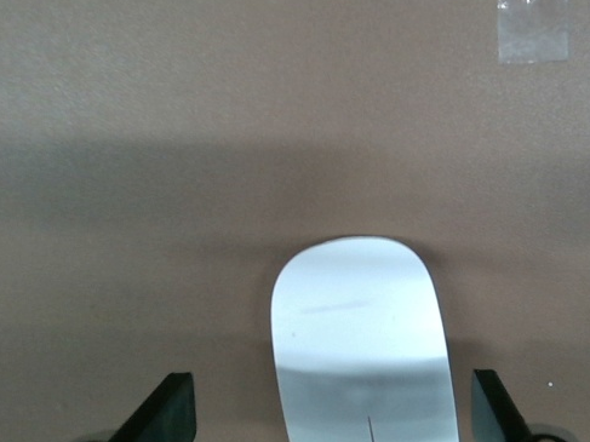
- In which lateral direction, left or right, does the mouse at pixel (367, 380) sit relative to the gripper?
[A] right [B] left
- [A] right
